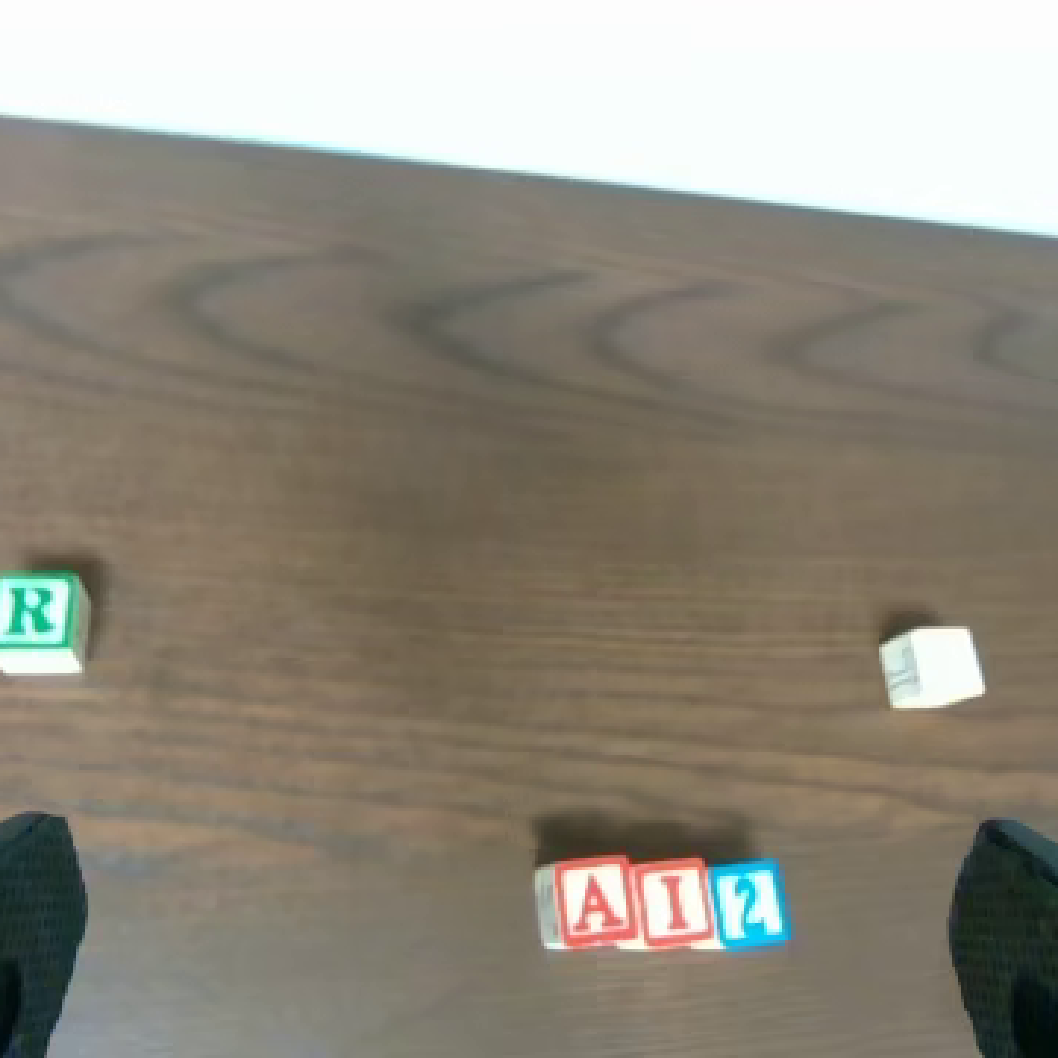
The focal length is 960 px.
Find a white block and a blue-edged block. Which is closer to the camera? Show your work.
White block: pixel (930, 659), depth: about 42.5 cm
Blue-edged block: pixel (747, 883), depth: about 36.6 cm
Comparison: 36.6 < 42.5
Closer: blue-edged block
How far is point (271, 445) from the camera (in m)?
0.420
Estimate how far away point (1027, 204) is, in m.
0.580
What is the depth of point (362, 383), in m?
0.442
